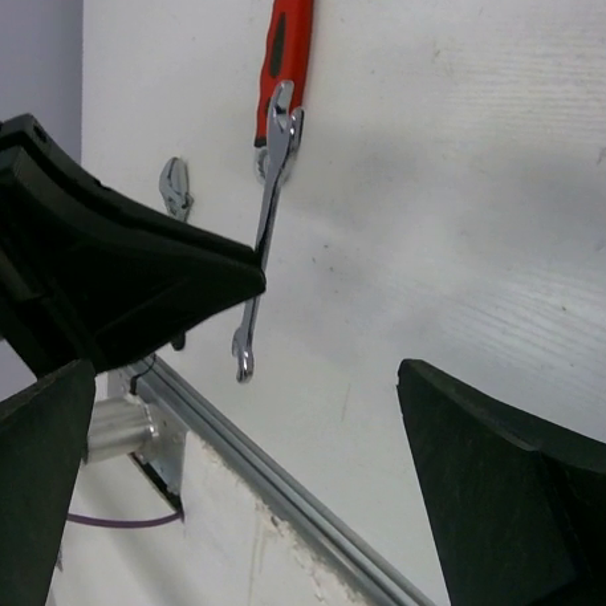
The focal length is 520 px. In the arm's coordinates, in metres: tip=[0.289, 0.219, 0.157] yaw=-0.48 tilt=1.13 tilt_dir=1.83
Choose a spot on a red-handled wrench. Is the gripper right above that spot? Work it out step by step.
Red-handled wrench: pixel (284, 43)
Spot straight below the gripper: (534, 315)
Offset right in the image ≈ -0.158 m
Offset up in the image ≈ 0.166 m
Image right, in the arm's axes = (cos(yaw), sin(yaw)) = (cos(-0.48), sin(-0.48)) = (0.887, -0.462)
Image up, in the arm's axes = (-sin(yaw), cos(yaw)) = (0.462, 0.887)
Move = offset right × image right + offset up × image up = -0.158 × (0.887, -0.462) + 0.166 × (0.462, 0.887) = (-0.063, 0.220) m
New position = tip + move = (0.289, 0.219) + (-0.063, 0.220) = (0.226, 0.439) m
Length of the move = √((-0.063)² + 0.220²) = 0.229 m
Lined up (within 0.02 m)? 0.229 ≥ 0.02, so no
